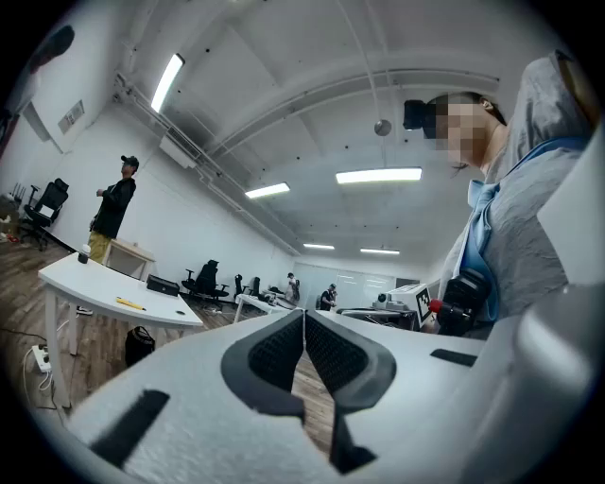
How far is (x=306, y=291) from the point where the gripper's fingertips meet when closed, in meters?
6.107

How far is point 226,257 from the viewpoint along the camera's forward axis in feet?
13.192

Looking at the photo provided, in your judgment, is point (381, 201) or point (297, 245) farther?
point (297, 245)

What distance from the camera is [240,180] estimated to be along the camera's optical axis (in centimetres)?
388.2

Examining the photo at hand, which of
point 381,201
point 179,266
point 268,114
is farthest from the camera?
point 381,201

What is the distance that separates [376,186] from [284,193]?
2.563m

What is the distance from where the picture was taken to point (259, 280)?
5.185 metres

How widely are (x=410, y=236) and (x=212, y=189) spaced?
6466mm

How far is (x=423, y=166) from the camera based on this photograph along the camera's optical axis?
83.70 inches

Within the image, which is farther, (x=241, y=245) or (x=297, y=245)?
(x=297, y=245)

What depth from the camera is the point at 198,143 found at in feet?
8.245

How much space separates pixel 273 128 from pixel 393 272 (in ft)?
18.633

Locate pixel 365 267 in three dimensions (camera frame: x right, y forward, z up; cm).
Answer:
(237.8, 524.9, -104.7)

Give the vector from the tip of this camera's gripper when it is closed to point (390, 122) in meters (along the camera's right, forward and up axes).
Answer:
(1.348, 1.531, 1.912)

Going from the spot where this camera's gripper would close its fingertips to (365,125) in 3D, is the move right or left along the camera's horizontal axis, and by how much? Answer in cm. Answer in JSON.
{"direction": "right", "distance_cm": 98.5}

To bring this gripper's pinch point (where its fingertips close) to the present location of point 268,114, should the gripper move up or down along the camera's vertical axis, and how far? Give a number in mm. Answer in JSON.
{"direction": "up", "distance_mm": 2146}

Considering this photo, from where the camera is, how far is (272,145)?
261.1 cm

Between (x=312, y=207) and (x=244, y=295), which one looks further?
(x=312, y=207)

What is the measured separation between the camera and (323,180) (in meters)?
3.306

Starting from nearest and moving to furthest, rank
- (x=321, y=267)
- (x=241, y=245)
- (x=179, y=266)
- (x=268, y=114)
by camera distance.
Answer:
(x=268, y=114) → (x=179, y=266) → (x=241, y=245) → (x=321, y=267)

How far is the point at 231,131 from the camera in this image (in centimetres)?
215.8

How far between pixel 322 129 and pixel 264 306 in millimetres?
3123

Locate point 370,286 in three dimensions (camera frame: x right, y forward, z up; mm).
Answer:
(2456, 4913, -1710)

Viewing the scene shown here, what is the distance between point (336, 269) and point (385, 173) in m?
4.543

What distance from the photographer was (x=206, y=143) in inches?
99.09

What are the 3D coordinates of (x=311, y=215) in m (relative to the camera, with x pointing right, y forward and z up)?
(0.262, 4.984, 0.922)

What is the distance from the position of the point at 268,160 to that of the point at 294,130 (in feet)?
3.412
